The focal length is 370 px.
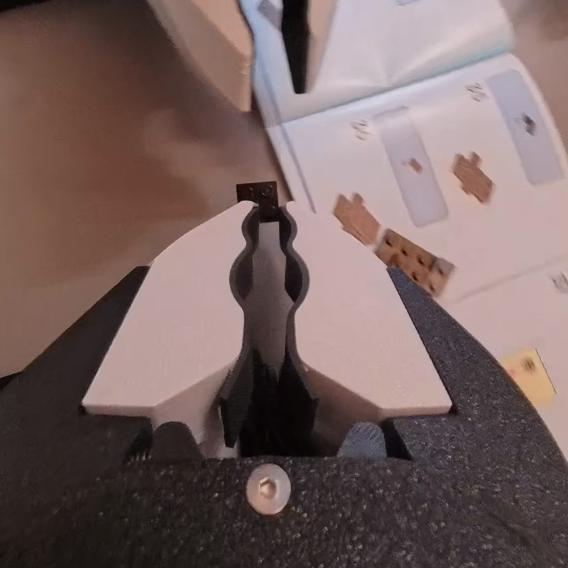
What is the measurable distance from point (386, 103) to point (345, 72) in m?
0.024

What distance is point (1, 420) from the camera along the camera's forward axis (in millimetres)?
64

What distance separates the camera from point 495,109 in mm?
169

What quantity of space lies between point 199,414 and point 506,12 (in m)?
0.228

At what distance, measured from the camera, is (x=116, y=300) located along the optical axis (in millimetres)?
86

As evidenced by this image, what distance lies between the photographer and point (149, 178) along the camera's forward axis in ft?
0.527

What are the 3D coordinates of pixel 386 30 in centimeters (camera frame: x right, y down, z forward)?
(5.0, -12.4, 16.8)

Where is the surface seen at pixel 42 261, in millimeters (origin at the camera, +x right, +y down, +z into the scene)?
(-103, -11, 157)

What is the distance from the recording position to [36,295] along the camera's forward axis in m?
0.156

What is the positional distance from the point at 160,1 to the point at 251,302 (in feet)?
0.366

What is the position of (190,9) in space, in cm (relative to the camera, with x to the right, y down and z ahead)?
(-2.6, -7.6, 9.3)

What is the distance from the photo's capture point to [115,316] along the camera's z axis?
0.082 m

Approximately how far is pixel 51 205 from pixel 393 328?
152 mm

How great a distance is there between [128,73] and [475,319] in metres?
0.192

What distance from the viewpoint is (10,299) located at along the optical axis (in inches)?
6.12

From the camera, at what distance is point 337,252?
10.2 cm

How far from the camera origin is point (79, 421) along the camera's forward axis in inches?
2.55
